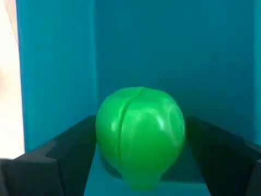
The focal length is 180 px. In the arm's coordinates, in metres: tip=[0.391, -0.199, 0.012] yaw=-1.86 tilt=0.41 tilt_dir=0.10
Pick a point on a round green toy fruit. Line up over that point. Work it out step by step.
Round green toy fruit: at (140, 135)
Spot straight below the gripper: (138, 126)
Gap right in the image ≈ 0.002 m
Gap up in the image ≈ -0.001 m
Image right, in the arm's axes = (cos(yaw), sin(yaw)) = (cos(-1.86), sin(-1.86)) = (-0.285, -0.958)
Image up, in the arm's axes = (-sin(yaw), cos(yaw)) = (0.958, -0.285)
Move = gap right × image right + gap up × image up = 0.002 × (-0.285, -0.958) + (-0.001) × (0.958, -0.285) = (-0.002, -0.002) m
Goal = tip + move = (0.391, -0.199) + (-0.002, -0.002) = (0.389, -0.201) m
Distance to move = √((-0.002)² + (-0.002)²) = 0.003 m
Lined up before the move (within 0.02 m)? 0.003 < 0.02, so yes
